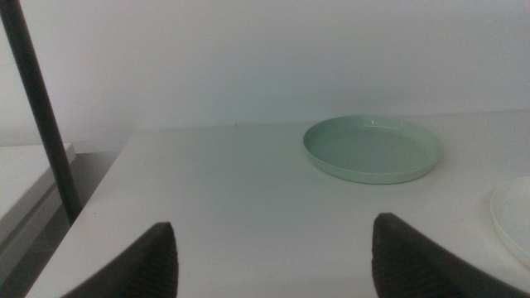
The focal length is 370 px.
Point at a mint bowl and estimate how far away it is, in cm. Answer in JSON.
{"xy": [373, 149], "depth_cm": 54.8}
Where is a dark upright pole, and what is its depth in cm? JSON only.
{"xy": [41, 116], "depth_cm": 37.7}
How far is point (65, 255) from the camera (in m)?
0.381
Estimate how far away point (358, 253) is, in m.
0.364
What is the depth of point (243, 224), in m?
0.411
